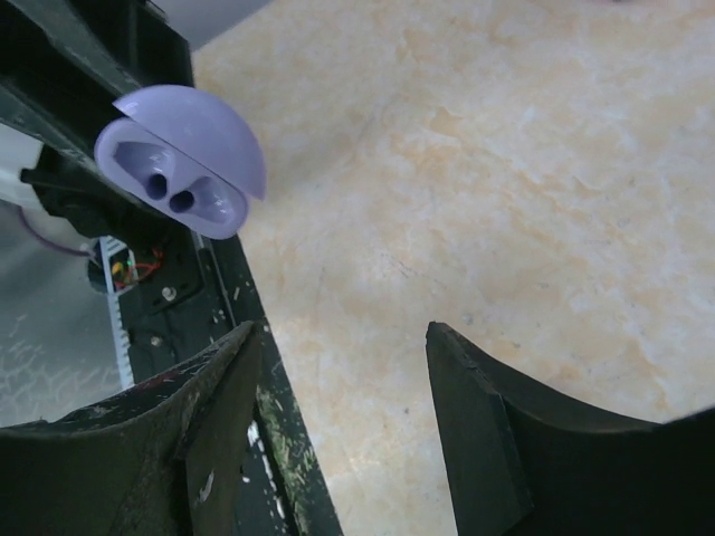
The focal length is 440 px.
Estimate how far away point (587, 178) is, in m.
0.371
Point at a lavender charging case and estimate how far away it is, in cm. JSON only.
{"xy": [182, 151], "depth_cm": 12.2}
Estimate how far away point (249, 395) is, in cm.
13.2
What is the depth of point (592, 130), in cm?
38.4
